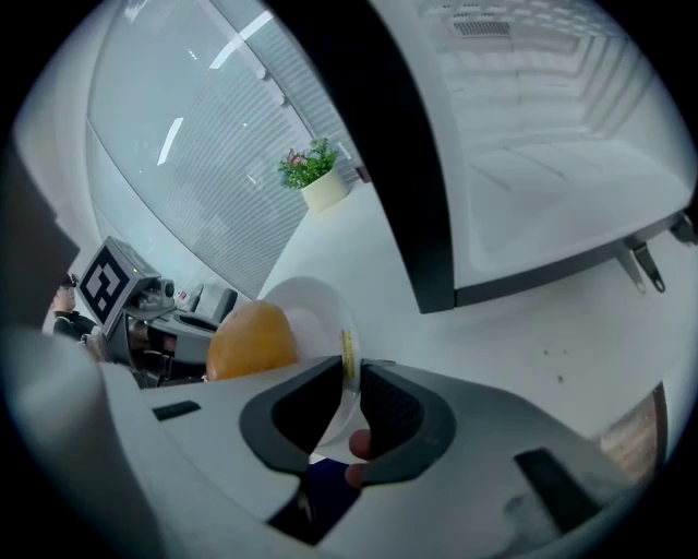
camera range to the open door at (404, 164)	4.1 centimetres
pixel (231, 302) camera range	39.3 centimetres
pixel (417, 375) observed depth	7.1 centimetres
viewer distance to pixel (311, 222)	41.2 centimetres
